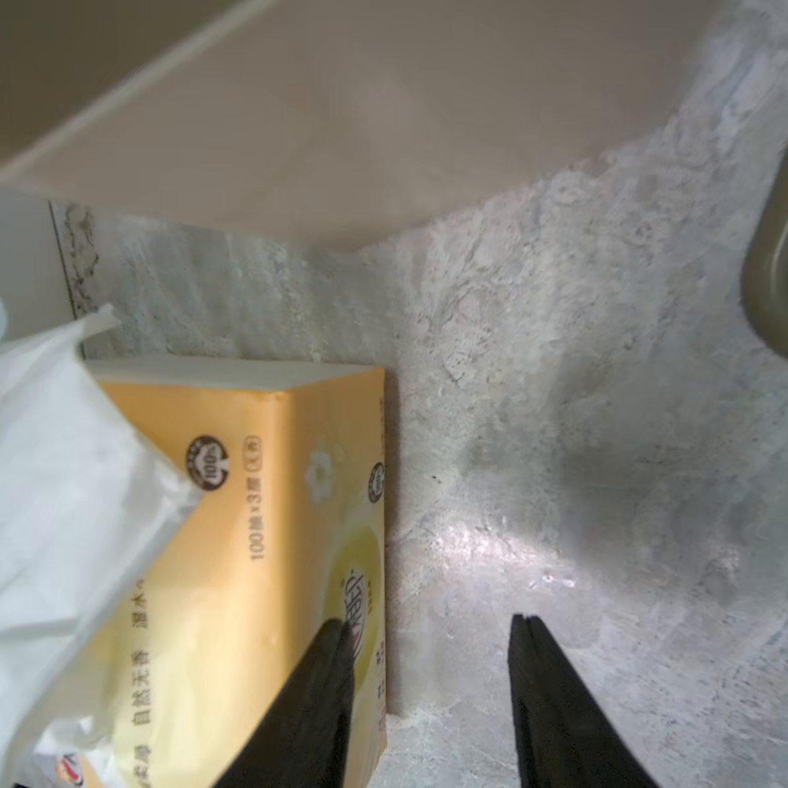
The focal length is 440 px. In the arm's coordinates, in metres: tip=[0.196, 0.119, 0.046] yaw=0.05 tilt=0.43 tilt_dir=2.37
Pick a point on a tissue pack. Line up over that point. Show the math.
Tissue pack: pixel (259, 520)
Spot straight below the gripper: (469, 541)
Error right in the image ≈ -0.037 m
Error up in the image ≈ 0.023 m
Image right, in the arm's axes = (cos(yaw), sin(yaw)) = (cos(0.05), sin(0.05)) = (0.999, 0.050)
Image up, in the arm's axes = (-sin(yaw), cos(yaw)) = (-0.050, 0.999)
Move = error right · image right + error up · image up = -0.037 · (0.999, 0.050) + 0.023 · (-0.050, 0.999) = (-0.038, 0.021) m
Target = tip + move = (0.196, 0.119) + (-0.038, 0.021) = (0.158, 0.140) m
Length of the move = √((-0.038)² + 0.021²) = 0.043 m
Lined up to begin with (within 0.02 m)? 0.043 ≥ 0.02, so no
